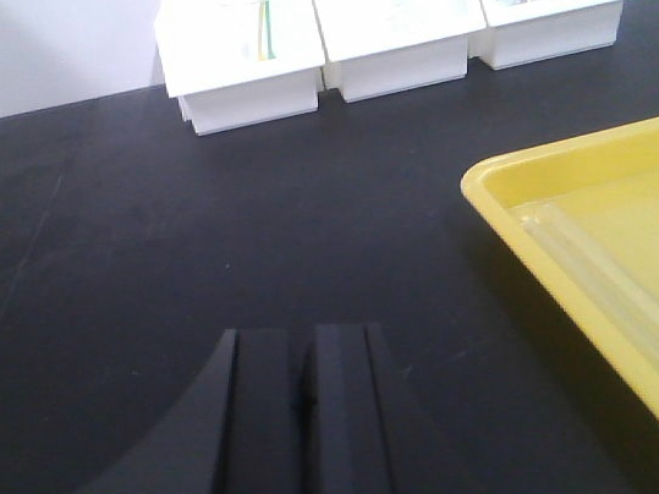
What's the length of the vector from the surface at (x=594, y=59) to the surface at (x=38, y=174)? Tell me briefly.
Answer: Close to 575 mm.
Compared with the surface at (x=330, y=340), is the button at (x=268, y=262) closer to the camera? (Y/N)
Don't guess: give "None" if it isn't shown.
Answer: None
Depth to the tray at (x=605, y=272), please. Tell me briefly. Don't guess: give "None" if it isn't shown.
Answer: Its depth is about 357 mm.
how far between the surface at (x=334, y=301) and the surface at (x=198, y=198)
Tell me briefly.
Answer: Approximately 192 mm.
